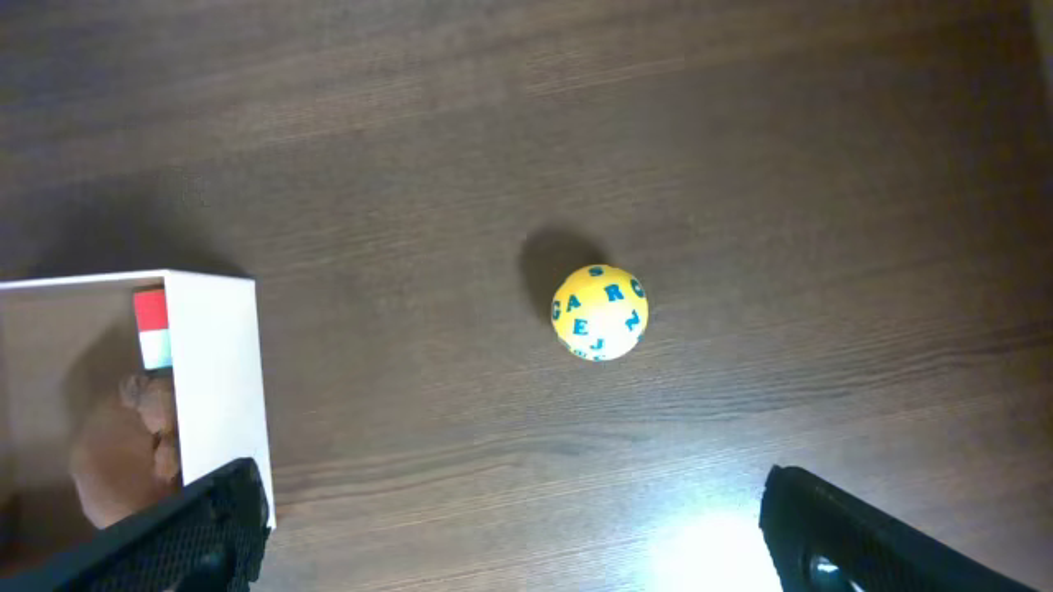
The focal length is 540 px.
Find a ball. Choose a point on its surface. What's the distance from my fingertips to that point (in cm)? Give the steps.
Where the fingertips would meet: pixel (520, 490), depth ≈ 9.5 cm
Ball: pixel (601, 298), depth ≈ 34.5 cm
Forward = object depth - fingertip depth = 34.5 - 9.5 = 25.0 cm
Right of the fingertips ≈ 5.2 cm
Down from the fingertips ≈ -3.2 cm
Distance = √(forward² + right² + down²) = √(25.0² + 5.2² + (-3.2)²) = 25.7 cm
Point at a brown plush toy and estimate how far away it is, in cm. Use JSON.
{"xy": [125, 446], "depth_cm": 33.0}
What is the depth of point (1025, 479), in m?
0.42
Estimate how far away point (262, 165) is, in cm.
40.2
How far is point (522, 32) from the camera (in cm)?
41.3
